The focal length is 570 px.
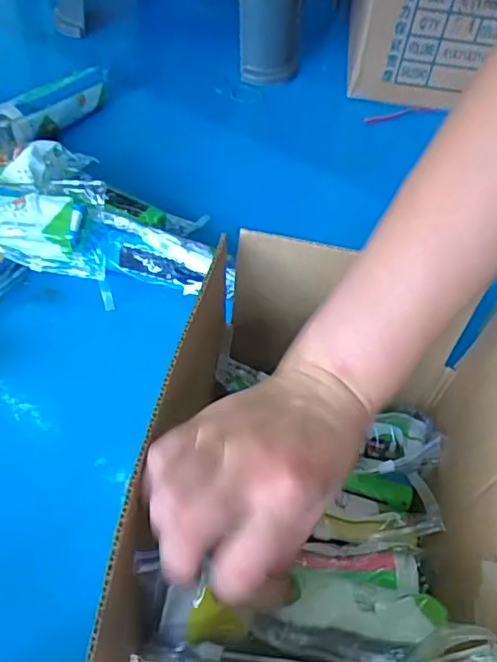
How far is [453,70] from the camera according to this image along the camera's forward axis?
85.8 cm

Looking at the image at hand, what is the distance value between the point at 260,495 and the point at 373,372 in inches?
3.58

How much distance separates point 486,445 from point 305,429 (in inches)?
5.86

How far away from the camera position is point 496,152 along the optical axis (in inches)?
10.81

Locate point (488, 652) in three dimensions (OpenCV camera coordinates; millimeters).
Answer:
(118, 157, 262)

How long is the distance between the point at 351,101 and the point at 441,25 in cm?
14.6

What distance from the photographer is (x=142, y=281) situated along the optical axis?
0.597 meters

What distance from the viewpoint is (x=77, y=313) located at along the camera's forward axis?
60.1 centimetres

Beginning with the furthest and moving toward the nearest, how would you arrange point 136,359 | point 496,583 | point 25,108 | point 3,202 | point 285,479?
1. point 25,108
2. point 136,359
3. point 3,202
4. point 496,583
5. point 285,479

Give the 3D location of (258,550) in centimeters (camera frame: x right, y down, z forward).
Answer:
(0.4, 9.2, 22.9)

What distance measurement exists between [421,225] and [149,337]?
385mm

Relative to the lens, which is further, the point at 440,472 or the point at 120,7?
the point at 120,7

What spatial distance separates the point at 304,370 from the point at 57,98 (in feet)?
1.932

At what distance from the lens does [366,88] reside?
2.910 ft

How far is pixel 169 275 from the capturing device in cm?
58.9

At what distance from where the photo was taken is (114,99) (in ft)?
2.712

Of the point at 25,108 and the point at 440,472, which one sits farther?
the point at 25,108

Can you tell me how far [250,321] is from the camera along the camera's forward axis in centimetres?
43.0

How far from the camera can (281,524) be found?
0.764 ft

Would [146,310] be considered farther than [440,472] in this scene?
Yes

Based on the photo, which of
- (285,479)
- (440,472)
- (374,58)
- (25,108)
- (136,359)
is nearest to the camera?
(285,479)

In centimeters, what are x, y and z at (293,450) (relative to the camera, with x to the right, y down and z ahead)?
(2.0, 5.3, 24.9)

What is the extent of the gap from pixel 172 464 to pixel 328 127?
0.732 meters
